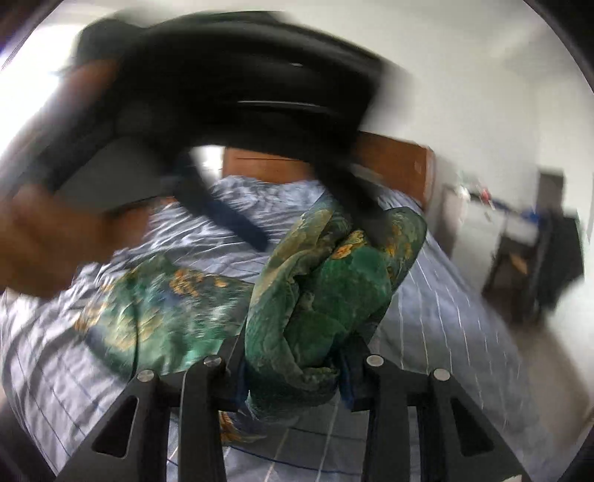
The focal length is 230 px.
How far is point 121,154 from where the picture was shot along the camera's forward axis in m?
0.07

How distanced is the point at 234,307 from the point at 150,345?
13.7 centimetres

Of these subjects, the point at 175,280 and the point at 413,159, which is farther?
the point at 413,159

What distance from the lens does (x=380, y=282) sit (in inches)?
3.83

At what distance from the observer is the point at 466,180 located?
1431 mm

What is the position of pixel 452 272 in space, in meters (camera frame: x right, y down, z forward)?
(0.528, 0.053, 0.621)

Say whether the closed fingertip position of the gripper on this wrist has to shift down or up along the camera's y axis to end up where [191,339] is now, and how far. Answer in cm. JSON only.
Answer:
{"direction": "down", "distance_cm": 6.7}

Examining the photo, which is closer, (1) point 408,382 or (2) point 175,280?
(1) point 408,382

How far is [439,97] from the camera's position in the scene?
130.0cm

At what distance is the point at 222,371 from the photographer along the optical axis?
0.262 ft

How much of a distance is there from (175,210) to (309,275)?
1.18m

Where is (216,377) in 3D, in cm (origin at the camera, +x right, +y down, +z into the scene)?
(-3.0, 4.8, 7.6)

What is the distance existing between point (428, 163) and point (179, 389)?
1964mm

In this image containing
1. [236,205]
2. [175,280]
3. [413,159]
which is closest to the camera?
[175,280]

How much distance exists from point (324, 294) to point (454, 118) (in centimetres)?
222.2

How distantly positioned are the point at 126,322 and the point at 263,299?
30.8 centimetres

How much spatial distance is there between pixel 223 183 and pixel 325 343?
1.68m

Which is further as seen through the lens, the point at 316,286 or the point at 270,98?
the point at 316,286

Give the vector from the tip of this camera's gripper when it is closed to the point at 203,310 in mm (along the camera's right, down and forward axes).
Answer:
(-131, 42, 174)

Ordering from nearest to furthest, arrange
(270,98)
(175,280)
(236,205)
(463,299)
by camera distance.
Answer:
1. (270,98)
2. (175,280)
3. (463,299)
4. (236,205)

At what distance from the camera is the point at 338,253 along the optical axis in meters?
0.10

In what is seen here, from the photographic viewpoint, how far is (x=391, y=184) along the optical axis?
1.61 meters

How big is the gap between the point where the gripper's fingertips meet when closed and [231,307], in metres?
0.21

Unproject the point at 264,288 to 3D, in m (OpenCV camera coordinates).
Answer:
(-0.013, 0.014, 0.097)

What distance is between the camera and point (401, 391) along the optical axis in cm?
6.2

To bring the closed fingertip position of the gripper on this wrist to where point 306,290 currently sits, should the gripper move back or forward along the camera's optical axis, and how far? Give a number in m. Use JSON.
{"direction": "back", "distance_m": 0.030}

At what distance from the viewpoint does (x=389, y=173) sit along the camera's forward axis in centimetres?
158.8
